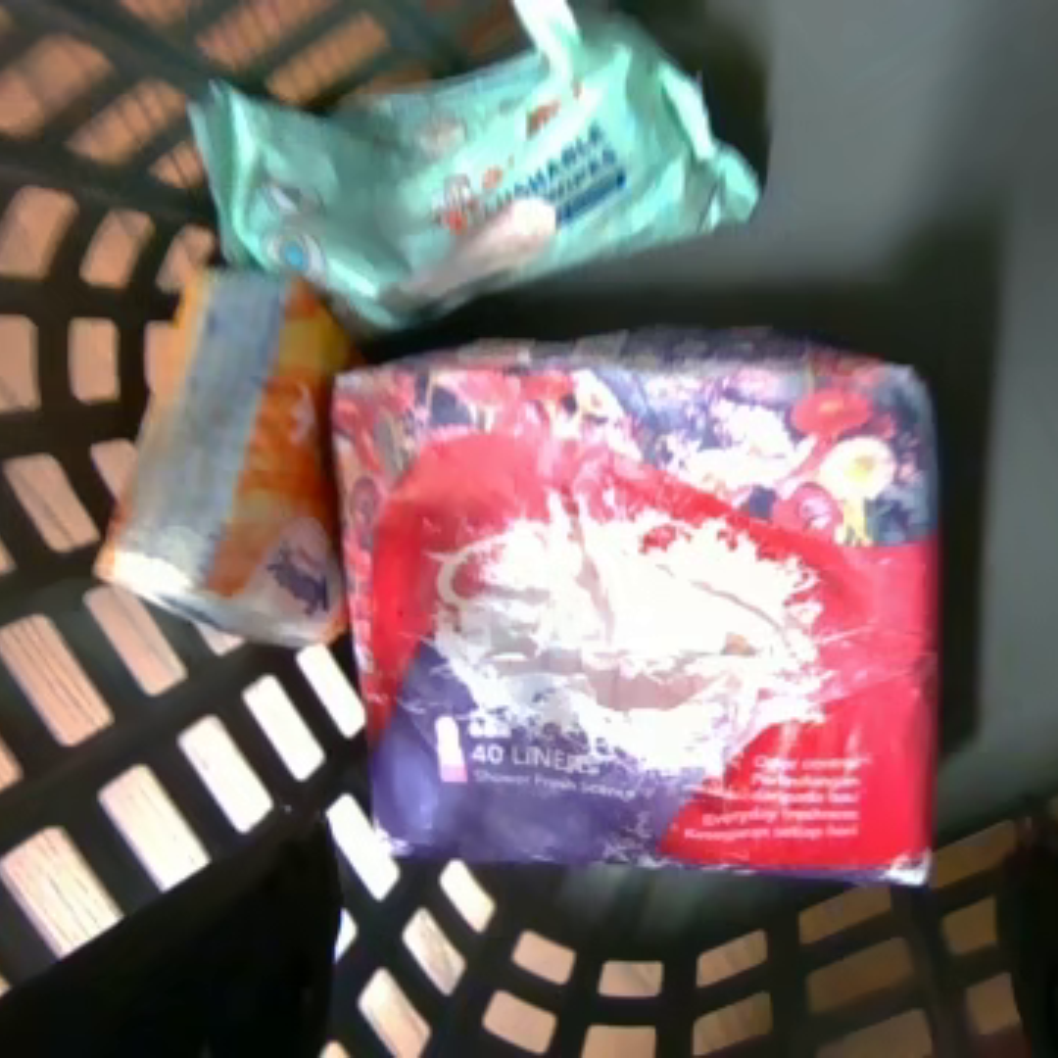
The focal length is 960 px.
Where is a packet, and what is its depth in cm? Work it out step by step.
Pixel: (639, 509)
Edges: (351, 608), (936, 608)
Size in pixels = 936 − 351 = 585 px
Real size ≈ 12.8 cm
Depth = focal length × real size ÷ size in pixels = 960 × 12.8 ÷ 585 = 21.0 cm
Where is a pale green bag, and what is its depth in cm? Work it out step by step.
Pixel: (515, 171)
Edges: (222, 231), (697, 97)
Size in pixels = √((697 − 222)² + (231 − 97)²) = 494 px
Real size ≈ 10.4 cm
Depth = focal length × real size ÷ size in pixels = 960 × 10.4 ÷ 494 = 20.2 cm
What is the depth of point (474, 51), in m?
0.21
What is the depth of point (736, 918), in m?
0.26
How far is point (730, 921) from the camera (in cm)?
26.3
